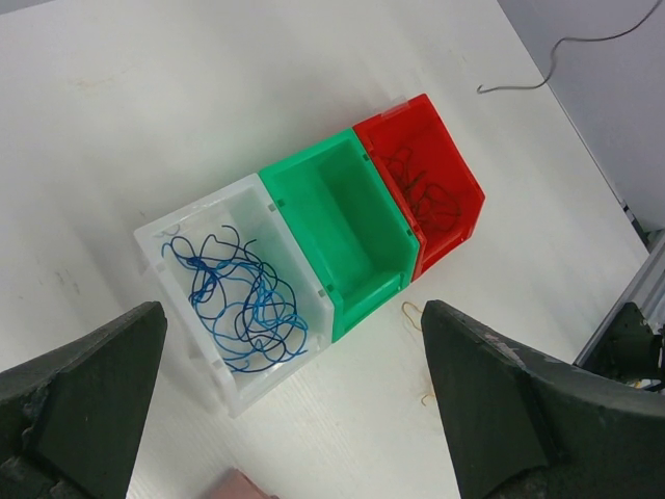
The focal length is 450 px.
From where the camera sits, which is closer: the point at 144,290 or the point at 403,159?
the point at 144,290

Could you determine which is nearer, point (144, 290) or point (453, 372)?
point (453, 372)

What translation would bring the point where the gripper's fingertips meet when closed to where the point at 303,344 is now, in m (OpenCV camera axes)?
(-0.014, 0.071, 0.274)

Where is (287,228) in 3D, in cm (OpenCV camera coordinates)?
(-4.1, -1.9, 40.4)

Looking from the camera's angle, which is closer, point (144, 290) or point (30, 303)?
point (30, 303)

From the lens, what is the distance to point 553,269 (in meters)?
0.687

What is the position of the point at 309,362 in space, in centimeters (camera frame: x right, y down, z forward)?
(-2.4, 11.0, 43.7)

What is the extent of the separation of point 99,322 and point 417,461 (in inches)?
14.53

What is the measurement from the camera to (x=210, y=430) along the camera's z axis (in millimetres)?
409

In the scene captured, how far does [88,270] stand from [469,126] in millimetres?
537

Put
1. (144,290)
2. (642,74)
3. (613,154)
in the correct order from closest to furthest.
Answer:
(144,290), (642,74), (613,154)

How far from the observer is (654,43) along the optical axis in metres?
0.723

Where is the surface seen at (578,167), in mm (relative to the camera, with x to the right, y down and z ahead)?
(404, -135, 772)

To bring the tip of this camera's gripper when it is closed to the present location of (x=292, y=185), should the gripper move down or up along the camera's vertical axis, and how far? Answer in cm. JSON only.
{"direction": "up", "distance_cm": 9.0}

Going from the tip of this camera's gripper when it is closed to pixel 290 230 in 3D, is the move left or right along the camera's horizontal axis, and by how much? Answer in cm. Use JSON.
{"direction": "left", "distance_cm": 2.5}

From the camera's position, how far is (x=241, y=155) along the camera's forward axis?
0.483m

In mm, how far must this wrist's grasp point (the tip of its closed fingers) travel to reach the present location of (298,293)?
278

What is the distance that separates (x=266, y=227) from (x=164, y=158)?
133 millimetres

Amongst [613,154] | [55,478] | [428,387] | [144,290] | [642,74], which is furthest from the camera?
[613,154]

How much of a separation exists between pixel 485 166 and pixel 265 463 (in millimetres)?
491

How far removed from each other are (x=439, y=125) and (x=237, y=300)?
300 millimetres

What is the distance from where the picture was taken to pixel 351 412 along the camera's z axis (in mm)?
482

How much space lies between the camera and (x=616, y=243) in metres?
0.778

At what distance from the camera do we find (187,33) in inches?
18.97

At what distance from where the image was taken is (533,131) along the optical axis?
2.410 feet

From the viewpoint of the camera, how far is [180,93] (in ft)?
1.520

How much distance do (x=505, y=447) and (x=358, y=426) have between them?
1.370ft
